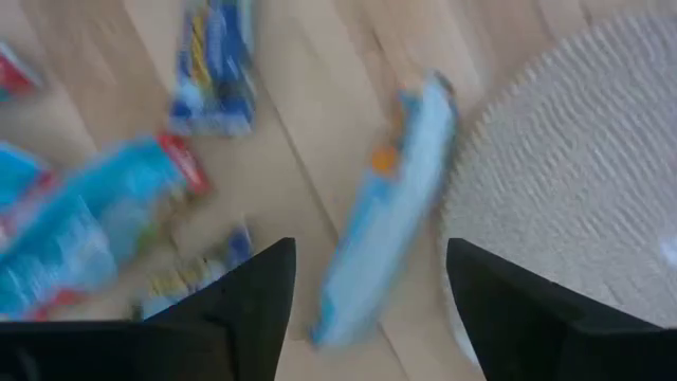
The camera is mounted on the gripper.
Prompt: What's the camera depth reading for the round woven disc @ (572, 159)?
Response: 13.8 cm

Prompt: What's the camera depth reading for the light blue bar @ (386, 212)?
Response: 13.1 cm

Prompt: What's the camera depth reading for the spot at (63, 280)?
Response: 14.9 cm

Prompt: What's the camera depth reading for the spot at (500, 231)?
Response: 14.3 cm

